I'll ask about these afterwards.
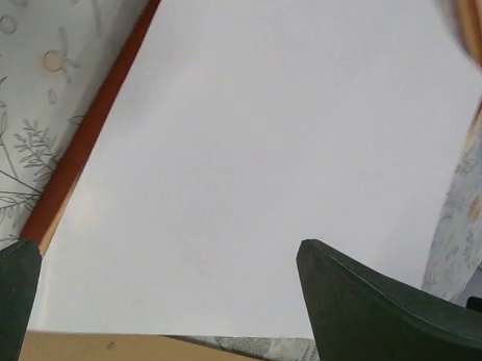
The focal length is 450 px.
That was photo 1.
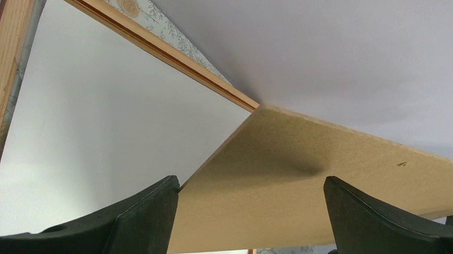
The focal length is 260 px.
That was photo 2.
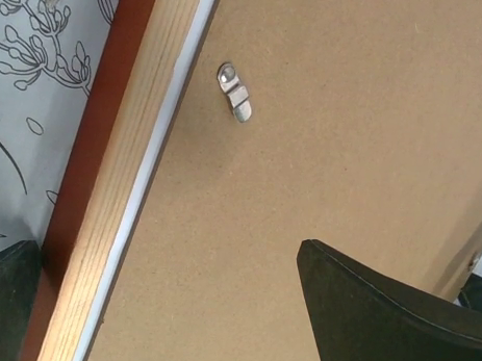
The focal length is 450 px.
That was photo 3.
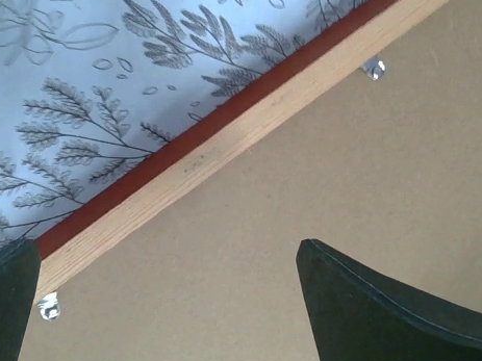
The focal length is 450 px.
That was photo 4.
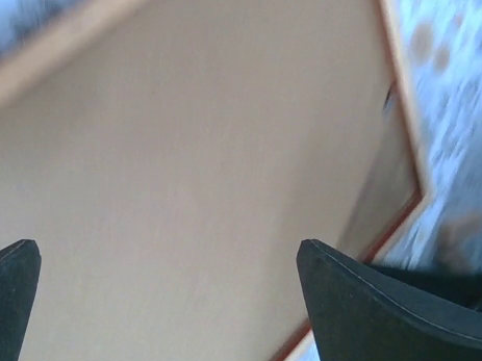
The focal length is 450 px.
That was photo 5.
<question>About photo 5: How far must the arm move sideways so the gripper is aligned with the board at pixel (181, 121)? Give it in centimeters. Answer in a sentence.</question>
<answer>The left/right displacement of the board at pixel (181, 121) relative to the tool tip is 0.5 centimeters right.</answer>
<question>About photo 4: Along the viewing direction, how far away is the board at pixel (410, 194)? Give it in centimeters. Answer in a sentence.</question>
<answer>In camera coordinates, the board at pixel (410, 194) has a depth of 24.7 centimeters.</answer>
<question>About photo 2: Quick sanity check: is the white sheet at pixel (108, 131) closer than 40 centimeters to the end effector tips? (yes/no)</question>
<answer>Yes</answer>
